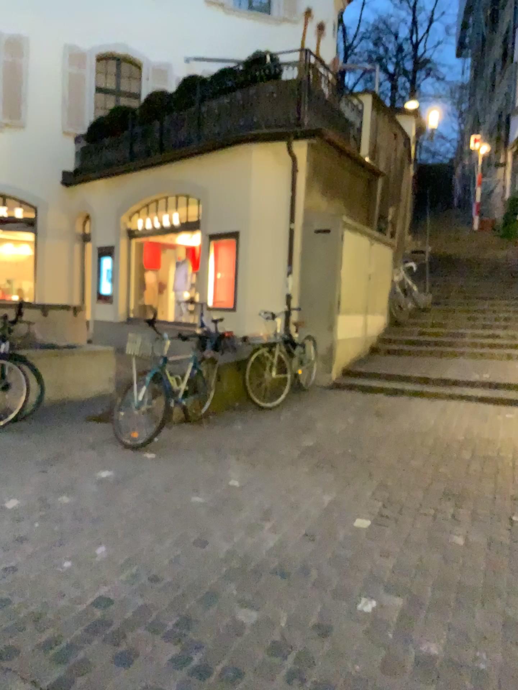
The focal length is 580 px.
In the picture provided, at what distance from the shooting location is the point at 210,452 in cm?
454

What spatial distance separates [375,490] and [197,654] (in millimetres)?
1947

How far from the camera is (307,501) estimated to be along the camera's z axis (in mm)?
3648

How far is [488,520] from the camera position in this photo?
3.41m

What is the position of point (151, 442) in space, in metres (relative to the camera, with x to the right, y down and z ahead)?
(-0.87, 0.85, 4.69)

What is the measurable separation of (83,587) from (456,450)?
3.15 metres

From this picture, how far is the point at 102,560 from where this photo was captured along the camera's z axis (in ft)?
9.30

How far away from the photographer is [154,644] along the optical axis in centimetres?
223

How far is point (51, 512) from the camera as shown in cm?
338

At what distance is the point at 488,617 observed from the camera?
2447mm

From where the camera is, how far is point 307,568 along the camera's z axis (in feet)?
9.23

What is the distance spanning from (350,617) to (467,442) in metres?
2.77

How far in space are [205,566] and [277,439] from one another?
2109mm

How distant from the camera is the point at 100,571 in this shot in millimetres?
2730

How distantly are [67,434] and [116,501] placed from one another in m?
1.54

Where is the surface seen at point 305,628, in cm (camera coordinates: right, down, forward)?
(19, 118, 235)

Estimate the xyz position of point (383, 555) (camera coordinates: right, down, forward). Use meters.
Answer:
(0.64, 1.12, 2.96)
